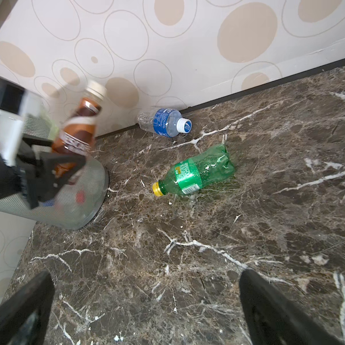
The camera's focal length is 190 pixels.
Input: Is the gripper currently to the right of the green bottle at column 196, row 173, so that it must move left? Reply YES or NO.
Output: NO.
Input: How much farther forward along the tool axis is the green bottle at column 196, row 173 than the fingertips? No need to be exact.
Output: 10 in.
